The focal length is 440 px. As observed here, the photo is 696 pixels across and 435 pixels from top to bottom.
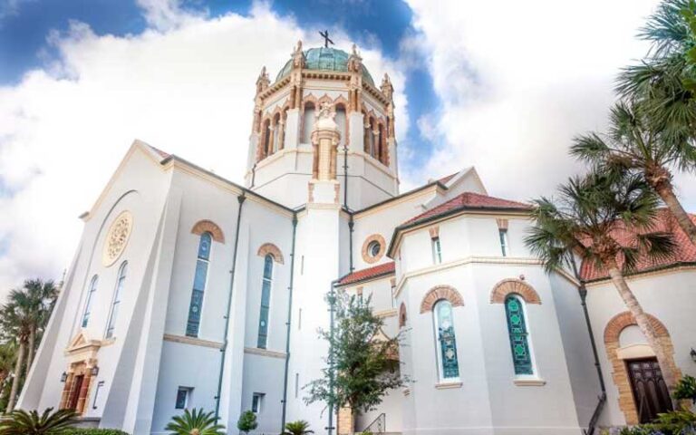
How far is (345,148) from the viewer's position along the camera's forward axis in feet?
89.9

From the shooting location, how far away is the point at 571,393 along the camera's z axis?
12570 millimetres

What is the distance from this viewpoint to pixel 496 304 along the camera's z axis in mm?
13625

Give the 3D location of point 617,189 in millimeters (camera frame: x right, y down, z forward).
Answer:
(7304, -749, 11961)

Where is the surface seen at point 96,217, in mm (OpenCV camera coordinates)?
(-12905, 23, 22656)

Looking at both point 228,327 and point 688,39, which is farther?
point 228,327

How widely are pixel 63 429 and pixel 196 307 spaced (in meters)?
5.74

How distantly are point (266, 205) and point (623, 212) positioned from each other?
15.5 metres

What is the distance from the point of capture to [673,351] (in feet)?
46.9

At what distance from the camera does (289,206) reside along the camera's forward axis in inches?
1003

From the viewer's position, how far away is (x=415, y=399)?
13.8 metres

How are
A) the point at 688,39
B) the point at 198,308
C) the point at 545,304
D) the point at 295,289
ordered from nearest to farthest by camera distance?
1. the point at 688,39
2. the point at 545,304
3. the point at 198,308
4. the point at 295,289

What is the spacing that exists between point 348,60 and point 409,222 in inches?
717

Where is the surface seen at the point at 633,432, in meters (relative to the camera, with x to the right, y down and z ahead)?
(6.00, 4.53, 9.30)

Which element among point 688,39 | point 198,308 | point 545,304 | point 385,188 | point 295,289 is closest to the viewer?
point 688,39

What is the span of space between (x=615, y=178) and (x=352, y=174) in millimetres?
16554

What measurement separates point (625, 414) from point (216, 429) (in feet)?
42.4

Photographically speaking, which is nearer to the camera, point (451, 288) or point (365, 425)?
point (451, 288)

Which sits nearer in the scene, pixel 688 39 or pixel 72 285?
pixel 688 39

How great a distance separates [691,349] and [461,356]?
7515 millimetres

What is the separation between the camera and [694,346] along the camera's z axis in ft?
45.9

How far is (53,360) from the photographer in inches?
766

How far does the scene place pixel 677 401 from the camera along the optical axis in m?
10.5
